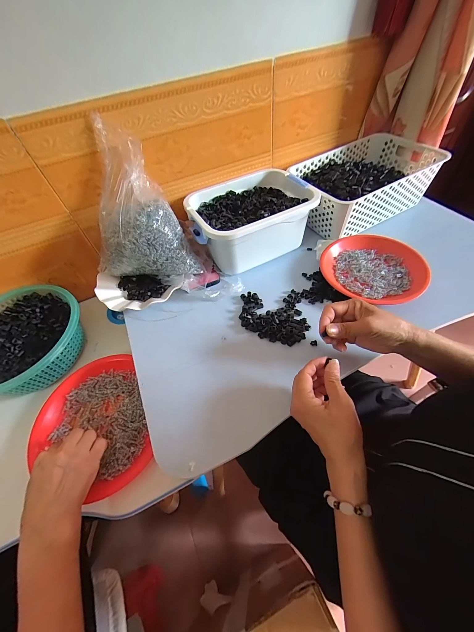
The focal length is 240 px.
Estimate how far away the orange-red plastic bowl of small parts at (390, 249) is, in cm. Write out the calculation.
Endpoints: (321, 253), (429, 284)
Real size ≈ 23.1 cm
Size in the image = √((429 − 321)² + (284 − 253)²) = 112 px
Distance from the camera = focal length × real size / size in the image = 240 × 23.1 / 112 = 49.5 cm
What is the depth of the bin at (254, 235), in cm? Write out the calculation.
Endpoints: (192, 235), (320, 193)
Real size ≈ 30.6 cm
Size in the image = √((320 − 192)² + (235 − 193)²) = 135 px
Distance from the camera = focal length × real size / size in the image = 240 × 30.6 / 135 = 54.4 cm
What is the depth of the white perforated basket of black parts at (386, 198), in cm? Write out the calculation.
Endpoints: (312, 210), (451, 154)
Real size ≈ 36.7 cm
Size in the image = √((451 − 312)² + (210 − 154)²) = 150 px
Distance from the camera = focal length × real size / size in the image = 240 × 36.7 / 150 = 58.7 cm
